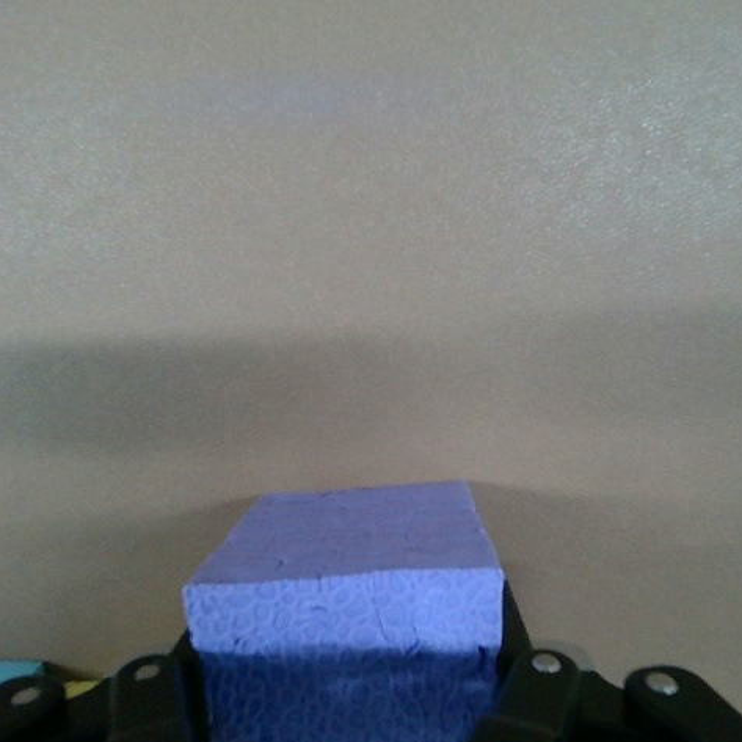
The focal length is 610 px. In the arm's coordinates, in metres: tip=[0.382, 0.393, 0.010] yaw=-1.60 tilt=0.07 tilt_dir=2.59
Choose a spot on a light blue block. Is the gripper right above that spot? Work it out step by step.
Light blue block: at (344, 590)
Going straight down, the gripper lands at: (363, 599)
Offset right in the image ≈ 0.001 m
Offset up in the image ≈ 0.028 m
Image right, in the arm's axes = (cos(yaw), sin(yaw)) = (cos(-1.60), sin(-1.60)) = (-0.029, -1.000)
Image up, in the arm's axes = (-sin(yaw), cos(yaw)) = (1.000, -0.029)
Move = offset right × image right + offset up × image up = 0.001 × (-0.029, -1.000) + 0.028 × (1.000, -0.029) = (0.028, -0.002) m
New position = tip + move = (0.382, 0.393) + (0.028, -0.002) = (0.410, 0.391) m
Length of the move = √(0.028² + (-0.002)²) = 0.028 m
Lined up (within 0.02 m)? 0.028 ≥ 0.02, so no
